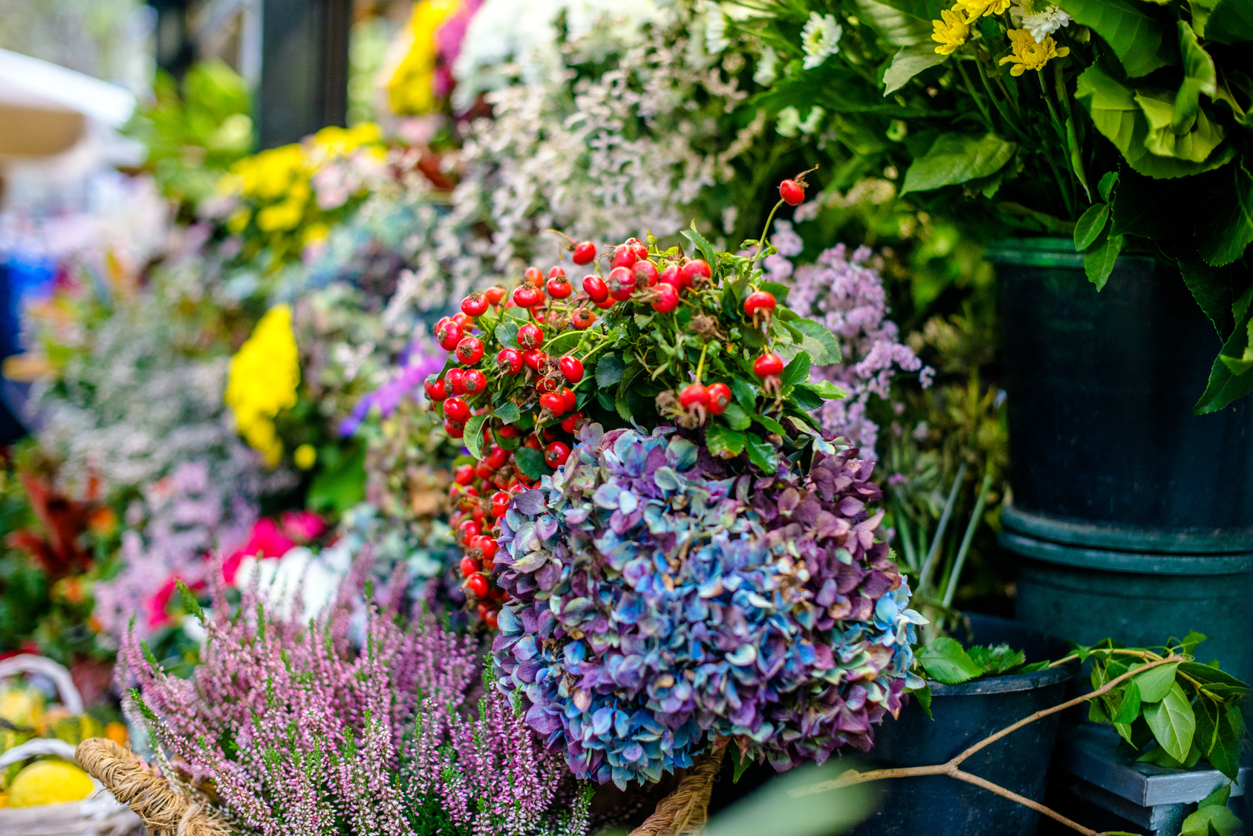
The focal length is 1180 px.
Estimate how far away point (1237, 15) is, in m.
0.711
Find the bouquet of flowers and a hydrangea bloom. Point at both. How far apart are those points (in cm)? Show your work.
Bouquet of flowers: pixel (667, 513), depth ≈ 69.2 cm
Hydrangea bloom: pixel (700, 606), depth ≈ 66.8 cm
Difference in the image plane ≈ 5.3 cm
Depth difference = 69.2 - 66.8 = 2.4 cm
Total distance = √(difference in the image plane² + depth difference²) = √(5.3² + 2.4²) = 5.8 cm
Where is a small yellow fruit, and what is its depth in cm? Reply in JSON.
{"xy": [49, 785], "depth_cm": 95.6}
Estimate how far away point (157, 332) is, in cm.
168.7
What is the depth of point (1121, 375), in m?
0.872
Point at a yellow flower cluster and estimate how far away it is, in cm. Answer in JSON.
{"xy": [264, 381], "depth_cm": 135.9}
